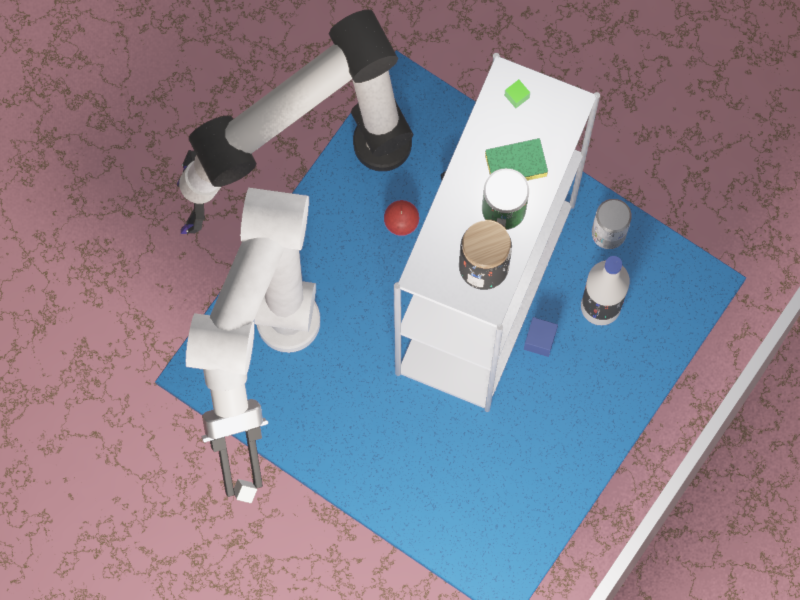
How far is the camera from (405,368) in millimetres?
4797

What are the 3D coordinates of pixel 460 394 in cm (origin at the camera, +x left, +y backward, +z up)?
(-11.3, -478.5, -17.6)

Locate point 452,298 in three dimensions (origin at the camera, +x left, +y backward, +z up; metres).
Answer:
(-0.086, -4.174, 0.002)

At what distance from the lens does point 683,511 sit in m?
5.367

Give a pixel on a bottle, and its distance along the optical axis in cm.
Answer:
(605, 291), 463.0 cm

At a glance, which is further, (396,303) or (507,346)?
(507,346)

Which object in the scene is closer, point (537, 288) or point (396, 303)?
point (396, 303)

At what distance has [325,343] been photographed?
189.84 inches

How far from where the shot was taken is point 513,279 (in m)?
4.182

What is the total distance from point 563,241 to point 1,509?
1.365 m

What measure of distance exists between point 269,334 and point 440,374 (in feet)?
1.078

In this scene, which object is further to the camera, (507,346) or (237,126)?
(507,346)

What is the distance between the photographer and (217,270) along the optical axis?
5.497 m

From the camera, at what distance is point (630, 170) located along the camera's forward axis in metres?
5.552

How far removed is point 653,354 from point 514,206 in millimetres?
816

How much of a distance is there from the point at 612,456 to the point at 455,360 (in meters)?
0.343

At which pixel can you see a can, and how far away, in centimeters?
(611, 223), 475.3 centimeters

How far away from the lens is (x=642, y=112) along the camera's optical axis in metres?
5.584

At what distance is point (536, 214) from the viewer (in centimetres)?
420.9
